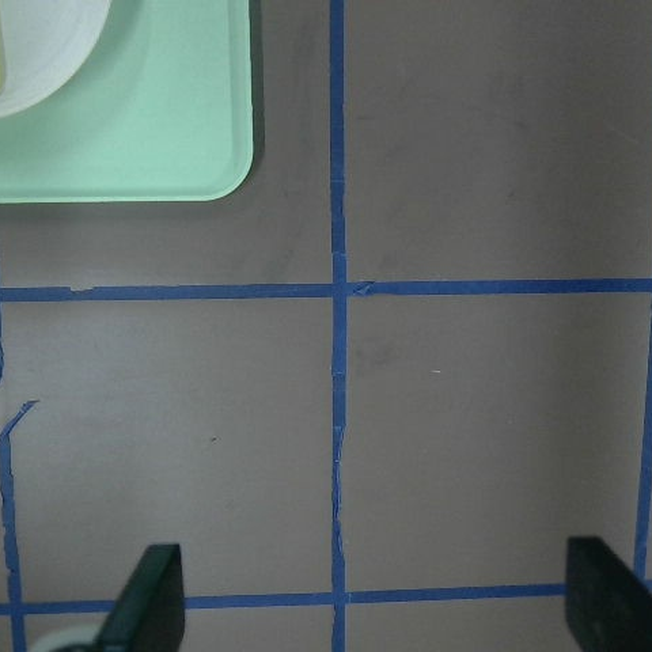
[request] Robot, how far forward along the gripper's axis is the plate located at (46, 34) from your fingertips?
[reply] Approximately 0.275m.
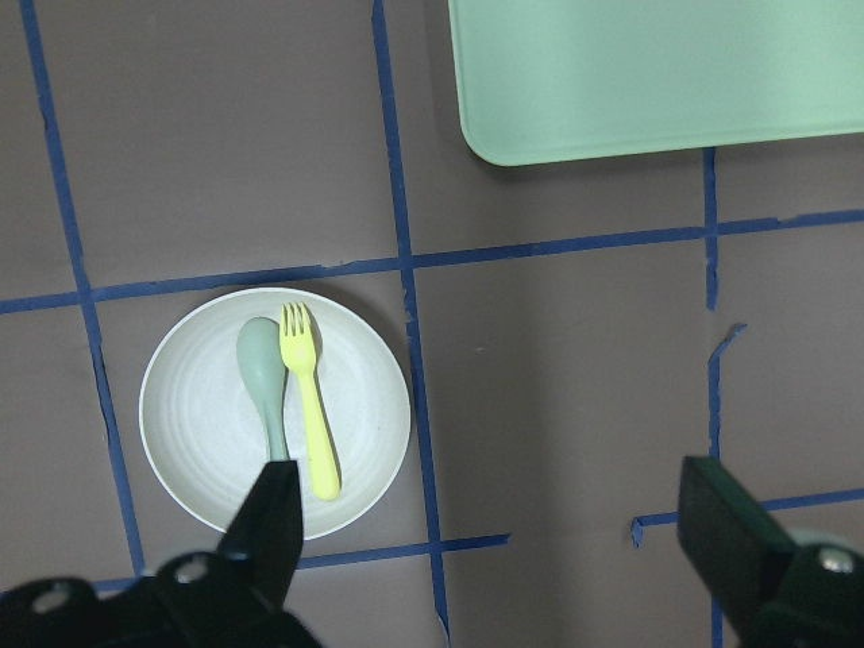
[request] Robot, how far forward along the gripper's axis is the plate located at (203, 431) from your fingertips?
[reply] Approximately 0.306m.
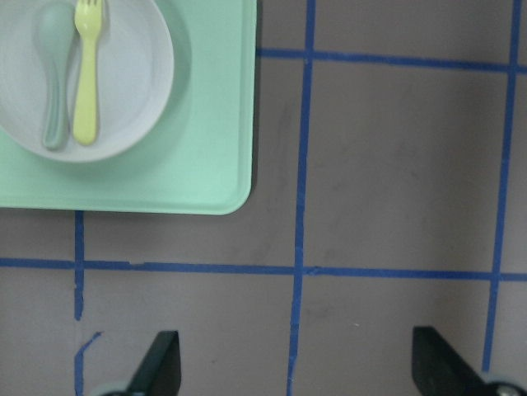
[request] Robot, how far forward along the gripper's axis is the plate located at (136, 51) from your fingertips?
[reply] Approximately 0.259m.
